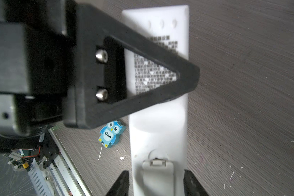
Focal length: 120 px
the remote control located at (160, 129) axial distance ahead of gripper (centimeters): 1.5
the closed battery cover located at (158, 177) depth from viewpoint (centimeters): 9.6
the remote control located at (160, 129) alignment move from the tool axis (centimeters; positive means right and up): (0.4, 3.1)
